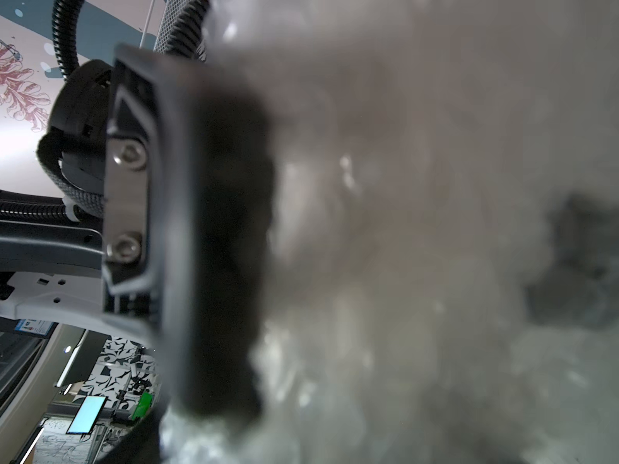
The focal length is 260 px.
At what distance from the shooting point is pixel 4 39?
16.92 inches

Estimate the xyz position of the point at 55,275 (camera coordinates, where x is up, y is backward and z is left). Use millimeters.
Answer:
(-47, -302, 294)

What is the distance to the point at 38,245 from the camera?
0.234 meters

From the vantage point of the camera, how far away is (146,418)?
0.069 meters

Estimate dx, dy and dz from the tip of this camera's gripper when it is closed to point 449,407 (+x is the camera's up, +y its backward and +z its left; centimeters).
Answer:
(2.1, 5.0, -2.3)

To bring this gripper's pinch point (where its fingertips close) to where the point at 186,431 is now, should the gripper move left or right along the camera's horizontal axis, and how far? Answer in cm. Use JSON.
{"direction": "left", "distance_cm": 2.8}

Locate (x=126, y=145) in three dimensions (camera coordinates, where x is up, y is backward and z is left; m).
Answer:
(0.019, -0.060, 0.042)

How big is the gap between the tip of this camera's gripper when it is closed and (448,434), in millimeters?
58

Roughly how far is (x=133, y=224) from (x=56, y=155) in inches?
4.32

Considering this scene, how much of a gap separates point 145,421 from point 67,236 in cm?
24.3

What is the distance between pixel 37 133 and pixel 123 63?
2.160 ft

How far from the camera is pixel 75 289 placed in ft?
1.004

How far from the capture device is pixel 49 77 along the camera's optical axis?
467mm

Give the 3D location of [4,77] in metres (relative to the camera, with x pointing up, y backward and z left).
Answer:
(0.250, -0.450, 0.529)

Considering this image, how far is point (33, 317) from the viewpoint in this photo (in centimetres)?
29.7

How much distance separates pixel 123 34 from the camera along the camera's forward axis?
45.7 cm

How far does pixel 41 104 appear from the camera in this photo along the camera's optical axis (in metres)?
0.479

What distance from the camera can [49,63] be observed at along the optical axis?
1.504ft
